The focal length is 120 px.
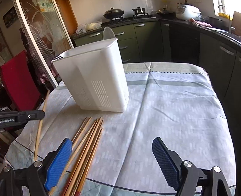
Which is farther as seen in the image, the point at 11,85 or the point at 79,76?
the point at 11,85

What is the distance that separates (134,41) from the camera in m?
1.594

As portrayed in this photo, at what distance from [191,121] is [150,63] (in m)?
0.286

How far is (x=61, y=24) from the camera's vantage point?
3.932 feet

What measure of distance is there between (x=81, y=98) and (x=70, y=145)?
0.618ft

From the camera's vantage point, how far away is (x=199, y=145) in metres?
0.173

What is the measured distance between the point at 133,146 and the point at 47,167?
169 millimetres

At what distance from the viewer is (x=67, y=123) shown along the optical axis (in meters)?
0.290

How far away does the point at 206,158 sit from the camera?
0.493 feet

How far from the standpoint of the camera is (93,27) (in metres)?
1.574

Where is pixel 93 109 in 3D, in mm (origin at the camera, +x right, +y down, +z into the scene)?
(-71, 30, 303)

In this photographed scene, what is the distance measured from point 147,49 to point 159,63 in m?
1.420

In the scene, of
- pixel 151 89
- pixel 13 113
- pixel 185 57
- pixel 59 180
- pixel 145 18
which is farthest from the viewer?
pixel 145 18

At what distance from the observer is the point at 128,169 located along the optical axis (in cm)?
17.5

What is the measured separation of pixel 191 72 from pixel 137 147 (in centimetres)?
31.5

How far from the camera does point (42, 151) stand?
0.231 m

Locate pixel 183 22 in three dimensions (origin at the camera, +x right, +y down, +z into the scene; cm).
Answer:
(64.0, -76.6, 88.6)

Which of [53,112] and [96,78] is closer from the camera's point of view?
[96,78]

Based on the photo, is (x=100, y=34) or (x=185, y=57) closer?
(x=185, y=57)

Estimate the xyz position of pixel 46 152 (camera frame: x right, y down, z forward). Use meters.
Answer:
(-0.180, 0.132, 0.226)

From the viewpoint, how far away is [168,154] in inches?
3.23

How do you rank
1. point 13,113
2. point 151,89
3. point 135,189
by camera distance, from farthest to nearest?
1. point 151,89
2. point 135,189
3. point 13,113

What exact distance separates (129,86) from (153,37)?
5.097 feet
